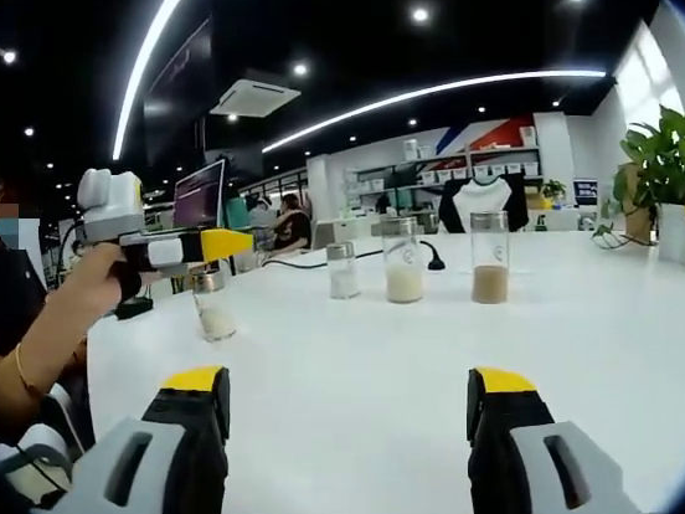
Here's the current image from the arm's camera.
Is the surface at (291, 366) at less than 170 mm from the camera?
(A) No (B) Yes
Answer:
(A)
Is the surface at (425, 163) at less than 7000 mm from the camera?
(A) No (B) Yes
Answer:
(B)
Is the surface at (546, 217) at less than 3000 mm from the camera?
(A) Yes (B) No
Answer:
(A)
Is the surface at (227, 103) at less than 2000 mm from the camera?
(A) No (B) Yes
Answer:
(A)
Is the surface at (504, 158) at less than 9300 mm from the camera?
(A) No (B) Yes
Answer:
(B)
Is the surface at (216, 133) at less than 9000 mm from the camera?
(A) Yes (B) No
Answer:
(A)
